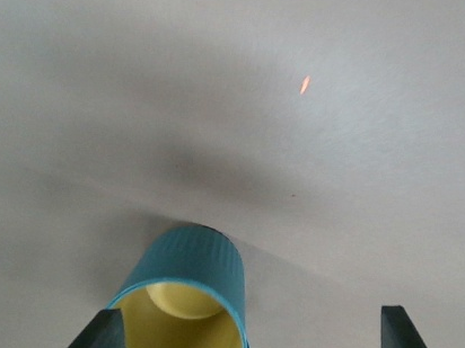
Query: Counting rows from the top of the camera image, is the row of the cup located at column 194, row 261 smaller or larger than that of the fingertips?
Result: The row number is smaller for the cup located at column 194, row 261.
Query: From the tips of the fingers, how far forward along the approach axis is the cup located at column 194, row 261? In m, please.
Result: Around 0.088 meters forward.
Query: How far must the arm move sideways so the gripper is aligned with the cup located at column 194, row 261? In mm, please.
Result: Maybe 38 millimeters left.
